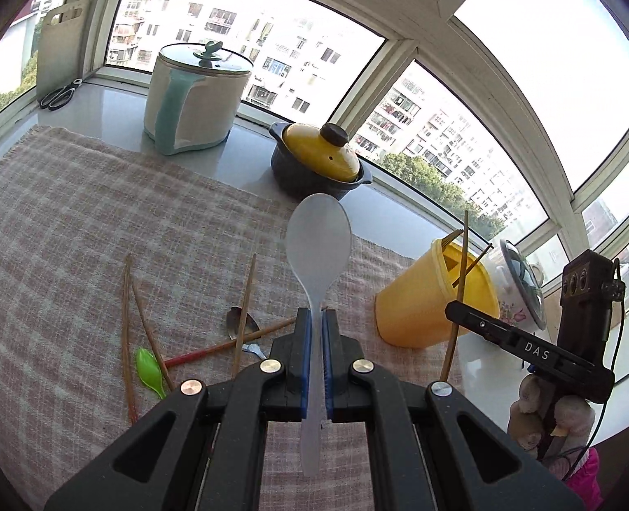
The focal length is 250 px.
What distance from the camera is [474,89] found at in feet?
1.19

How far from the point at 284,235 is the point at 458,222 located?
649mm

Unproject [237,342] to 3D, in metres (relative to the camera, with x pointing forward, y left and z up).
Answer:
(0.242, 0.079, -0.090)

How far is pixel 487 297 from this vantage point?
0.32 m

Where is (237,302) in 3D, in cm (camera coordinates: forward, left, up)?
(27.2, 8.6, -5.2)

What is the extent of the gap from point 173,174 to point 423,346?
456mm

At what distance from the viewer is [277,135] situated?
14.35 inches

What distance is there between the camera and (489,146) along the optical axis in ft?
1.71

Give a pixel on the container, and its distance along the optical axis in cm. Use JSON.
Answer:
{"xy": [420, 305], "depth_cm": 28.4}

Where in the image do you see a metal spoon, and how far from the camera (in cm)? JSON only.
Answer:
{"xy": [234, 322], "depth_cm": 24.7}

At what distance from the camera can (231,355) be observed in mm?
236

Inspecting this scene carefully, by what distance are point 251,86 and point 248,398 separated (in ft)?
1.92

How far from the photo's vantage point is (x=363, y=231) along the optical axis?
0.47 m

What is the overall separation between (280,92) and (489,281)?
0.55 metres

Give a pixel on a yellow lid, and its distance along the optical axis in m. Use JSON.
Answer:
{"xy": [316, 160], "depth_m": 0.361}

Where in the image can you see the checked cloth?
(86, 223)

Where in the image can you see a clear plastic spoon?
(318,247)

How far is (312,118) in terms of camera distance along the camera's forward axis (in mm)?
524

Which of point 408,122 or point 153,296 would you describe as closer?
point 153,296

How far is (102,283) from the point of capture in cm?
19.6

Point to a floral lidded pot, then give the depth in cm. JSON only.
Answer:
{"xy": [515, 281], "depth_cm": 42.7}

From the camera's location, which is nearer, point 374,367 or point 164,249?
point 374,367

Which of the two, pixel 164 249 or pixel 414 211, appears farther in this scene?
pixel 414 211
